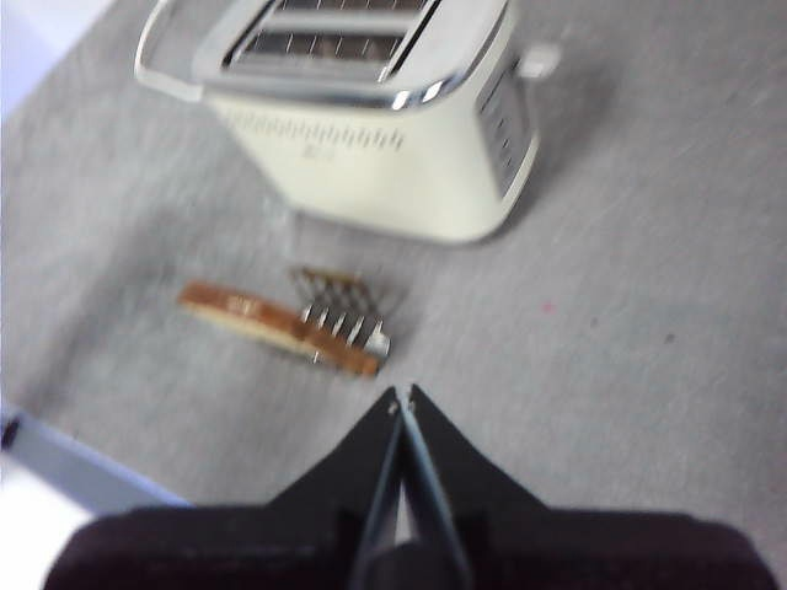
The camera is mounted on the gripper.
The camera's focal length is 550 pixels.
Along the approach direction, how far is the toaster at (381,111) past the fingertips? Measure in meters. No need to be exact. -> 0.28 meters
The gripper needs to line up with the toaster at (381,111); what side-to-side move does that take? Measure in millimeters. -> Left: 14 millimeters
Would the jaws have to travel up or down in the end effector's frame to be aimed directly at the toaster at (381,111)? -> Up
